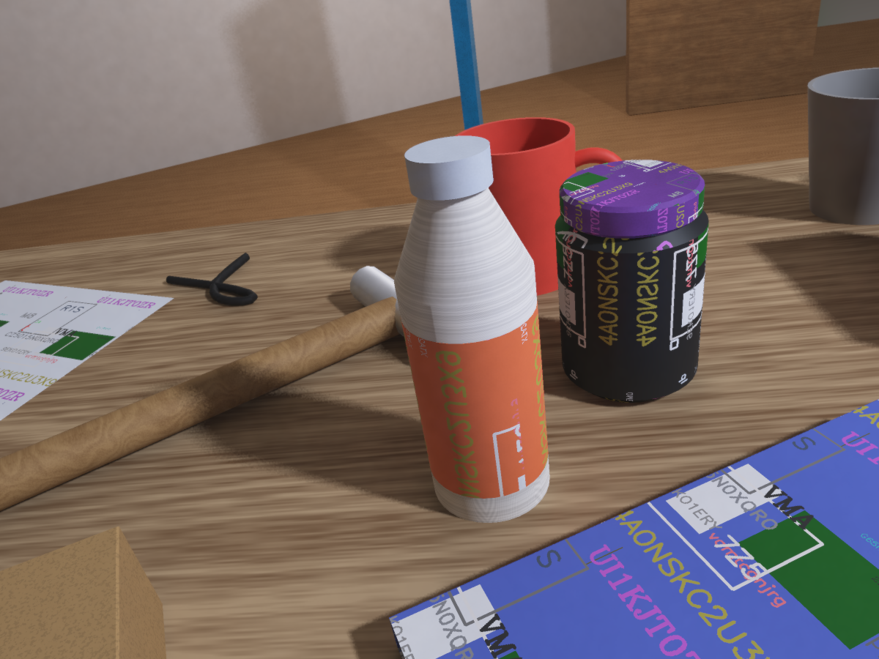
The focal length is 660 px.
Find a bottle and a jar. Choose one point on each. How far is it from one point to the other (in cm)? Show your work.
Bottle: at (472, 336), depth ≈ 24.0 cm
Jar: at (631, 277), depth ≈ 30.1 cm
Gap in the image plane ≈ 7.9 cm
Depth gap = 30.1 − 24.0 = 6.1 cm
Distance = √(gap in the image plane² + depth gap²) = √(7.9² + 6.1²) = 10.0 cm
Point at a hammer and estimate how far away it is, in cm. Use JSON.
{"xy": [203, 395], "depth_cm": 37.0}
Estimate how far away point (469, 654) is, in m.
0.220
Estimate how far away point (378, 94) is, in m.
3.854
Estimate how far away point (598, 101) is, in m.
3.486
